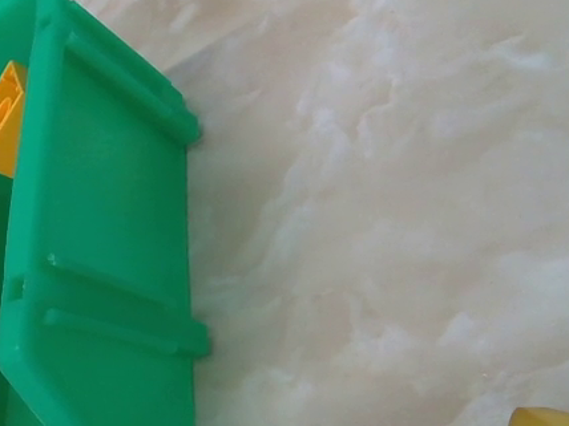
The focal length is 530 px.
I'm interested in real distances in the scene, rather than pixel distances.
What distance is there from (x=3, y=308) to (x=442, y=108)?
0.139m

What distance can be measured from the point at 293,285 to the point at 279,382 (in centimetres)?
3.2

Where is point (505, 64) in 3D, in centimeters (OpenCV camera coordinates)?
(6.7, -4.5, 16.6)

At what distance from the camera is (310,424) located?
15.4cm

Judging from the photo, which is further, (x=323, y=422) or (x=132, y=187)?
(x=132, y=187)

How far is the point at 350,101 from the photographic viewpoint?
0.625 feet

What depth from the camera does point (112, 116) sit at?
17.7 cm

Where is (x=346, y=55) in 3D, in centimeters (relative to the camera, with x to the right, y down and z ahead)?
(2.3, -5.9, 19.9)

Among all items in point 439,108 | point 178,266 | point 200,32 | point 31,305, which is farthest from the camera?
point 200,32

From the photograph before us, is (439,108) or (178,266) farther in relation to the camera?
(178,266)

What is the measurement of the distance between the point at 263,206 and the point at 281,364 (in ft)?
0.190

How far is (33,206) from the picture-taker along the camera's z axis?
0.424 ft

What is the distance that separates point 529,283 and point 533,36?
77 millimetres

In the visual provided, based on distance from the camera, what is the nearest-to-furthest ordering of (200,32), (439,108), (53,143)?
(53,143)
(439,108)
(200,32)

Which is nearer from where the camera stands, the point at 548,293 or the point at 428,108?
the point at 548,293

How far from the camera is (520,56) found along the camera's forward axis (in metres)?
0.165

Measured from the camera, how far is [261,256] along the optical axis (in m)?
0.185

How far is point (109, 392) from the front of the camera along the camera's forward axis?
0.441ft

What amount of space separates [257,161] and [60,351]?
0.347ft

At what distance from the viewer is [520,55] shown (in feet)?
0.540

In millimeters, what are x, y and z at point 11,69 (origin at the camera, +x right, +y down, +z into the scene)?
(-103, -54, 192)

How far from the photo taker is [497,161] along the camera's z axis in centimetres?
15.6

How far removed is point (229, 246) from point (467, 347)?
0.295 feet
